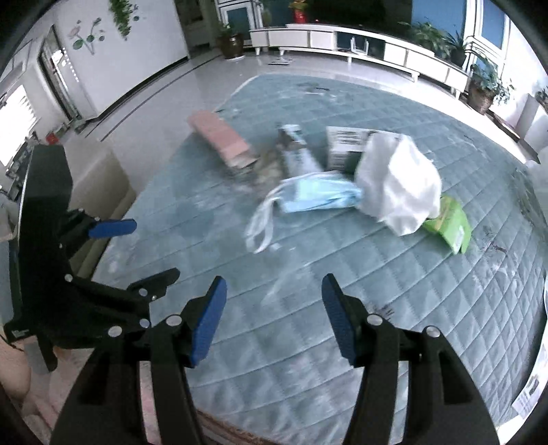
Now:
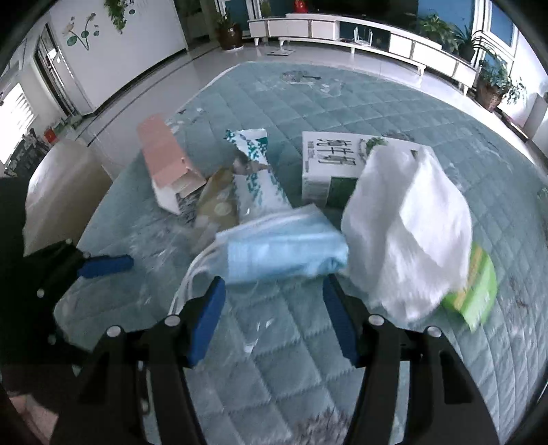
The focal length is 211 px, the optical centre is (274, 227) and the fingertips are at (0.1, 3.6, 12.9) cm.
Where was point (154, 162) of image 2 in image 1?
[219, 141]
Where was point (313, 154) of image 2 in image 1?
[335, 139]
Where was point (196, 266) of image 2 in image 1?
[271, 197]
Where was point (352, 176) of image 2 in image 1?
[360, 150]
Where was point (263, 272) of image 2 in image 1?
[313, 203]
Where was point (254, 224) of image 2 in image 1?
[306, 175]
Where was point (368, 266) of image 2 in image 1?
[374, 201]
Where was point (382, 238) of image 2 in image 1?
[380, 184]
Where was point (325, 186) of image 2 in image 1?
[344, 157]
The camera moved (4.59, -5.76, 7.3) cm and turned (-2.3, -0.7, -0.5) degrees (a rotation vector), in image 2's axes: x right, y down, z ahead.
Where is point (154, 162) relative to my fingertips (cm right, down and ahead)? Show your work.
Match in image 1: (219, 141)
Lens distortion: too large to triangulate
Depth by eye: about 17.1 cm
Right of the camera: about -11.6 cm
Down from the camera: about -6.3 cm
Offset = (right, down, depth) - fingertips = (-11.6, -6.3, 17.1) - (0.1, 3.6, 12.9) = (-11.7, -9.9, 4.2) cm
Between the fingers? no
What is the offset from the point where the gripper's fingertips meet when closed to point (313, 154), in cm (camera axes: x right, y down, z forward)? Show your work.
Match in image 1: (335, 139)
Lens distortion: too large to triangulate
Depth by eye: about 14.3 cm
Right of the camera: about 2.8 cm
Down from the camera: about -5.2 cm
Offset = (right, down, depth) - fingertips = (2.8, -5.2, 14.3) - (0.1, 3.6, 12.9) = (2.7, -8.8, 1.4) cm
Between the fingers? no
